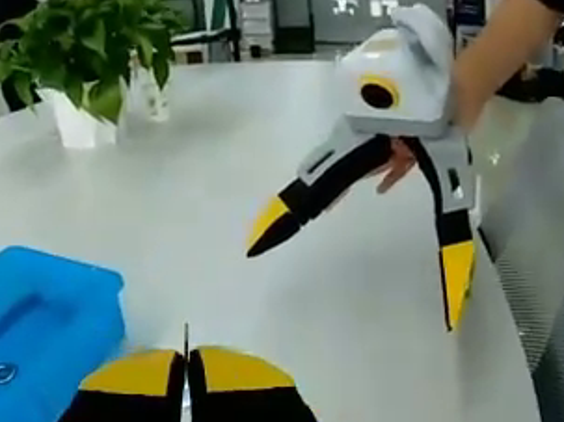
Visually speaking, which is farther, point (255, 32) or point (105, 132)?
point (255, 32)

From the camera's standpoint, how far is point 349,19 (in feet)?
17.426

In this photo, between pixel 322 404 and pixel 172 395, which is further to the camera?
pixel 322 404

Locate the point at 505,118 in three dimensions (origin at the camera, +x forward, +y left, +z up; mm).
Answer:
(3990, -2688, 966)

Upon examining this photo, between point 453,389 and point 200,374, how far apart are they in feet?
0.657

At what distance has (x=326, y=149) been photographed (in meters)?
0.298

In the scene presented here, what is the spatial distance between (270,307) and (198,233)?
0.136 meters

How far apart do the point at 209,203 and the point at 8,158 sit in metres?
0.478

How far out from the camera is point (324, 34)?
544.3 cm

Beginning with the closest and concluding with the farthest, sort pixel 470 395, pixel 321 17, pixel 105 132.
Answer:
pixel 470 395, pixel 105 132, pixel 321 17

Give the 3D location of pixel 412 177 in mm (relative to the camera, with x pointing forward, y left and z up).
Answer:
(522, -182, 42)

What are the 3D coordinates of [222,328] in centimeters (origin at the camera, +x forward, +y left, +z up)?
(28.1, 4.1, -8.7)

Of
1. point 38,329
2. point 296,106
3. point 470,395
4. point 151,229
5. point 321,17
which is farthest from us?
point 321,17

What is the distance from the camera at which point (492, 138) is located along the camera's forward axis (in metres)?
3.334

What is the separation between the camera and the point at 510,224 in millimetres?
363

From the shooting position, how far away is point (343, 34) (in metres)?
5.419

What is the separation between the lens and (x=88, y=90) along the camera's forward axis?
0.546 m

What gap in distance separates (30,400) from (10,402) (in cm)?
1.7

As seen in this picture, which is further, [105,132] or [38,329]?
[105,132]

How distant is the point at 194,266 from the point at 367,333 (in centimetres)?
16.5

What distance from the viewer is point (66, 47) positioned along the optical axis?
50.9 centimetres

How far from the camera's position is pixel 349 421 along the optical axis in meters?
0.211

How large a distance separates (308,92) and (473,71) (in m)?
0.821
